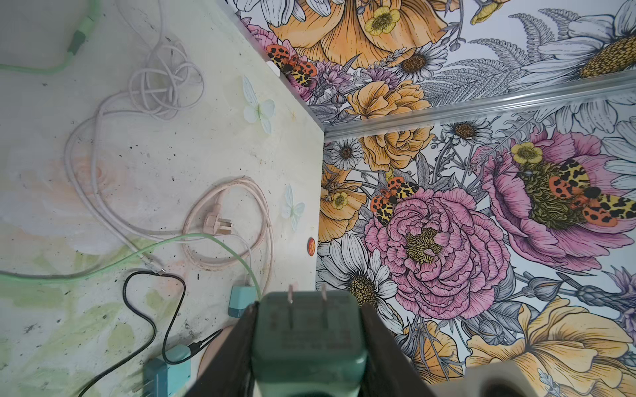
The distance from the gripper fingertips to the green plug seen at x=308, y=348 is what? 0.6 in.
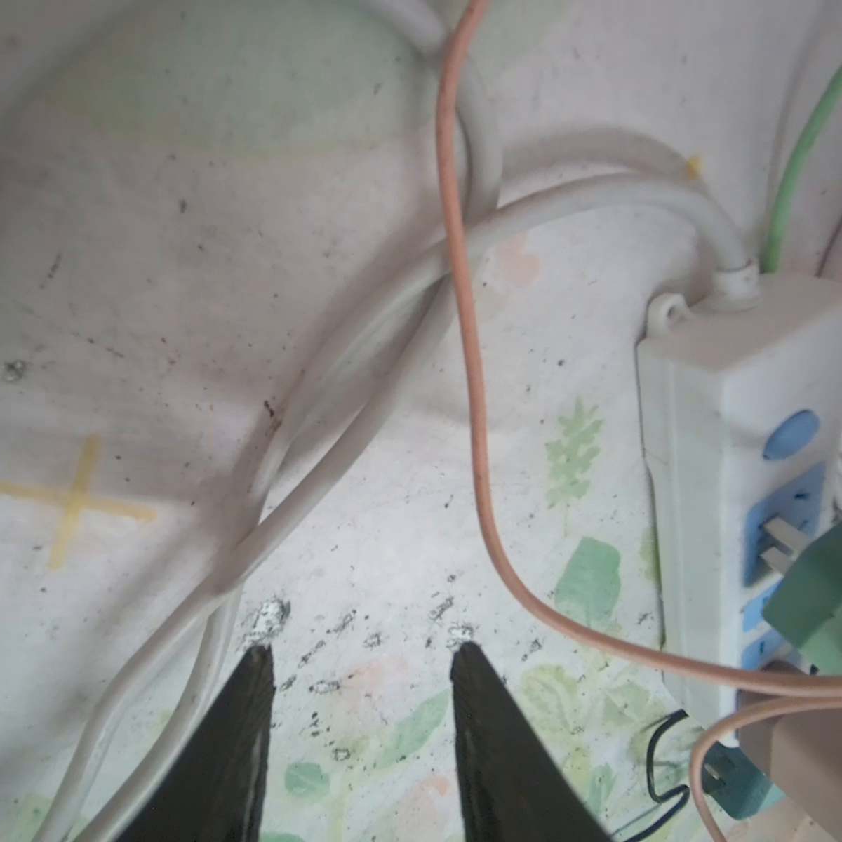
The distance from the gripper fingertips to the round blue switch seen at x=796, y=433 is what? 5.6 in.
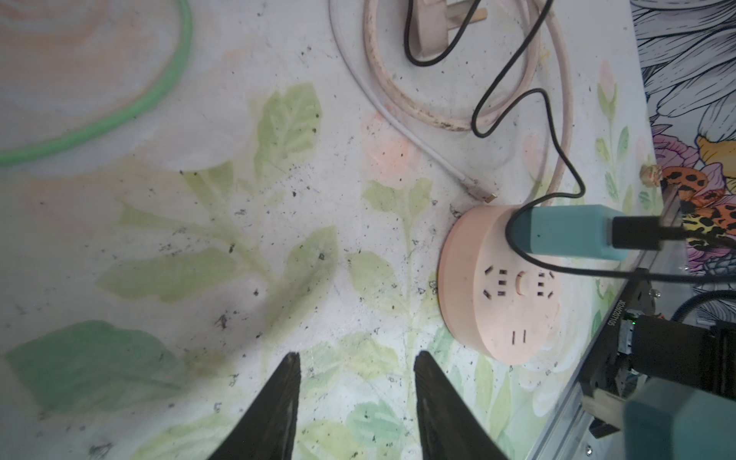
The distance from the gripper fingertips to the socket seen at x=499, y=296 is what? 4.5 in.
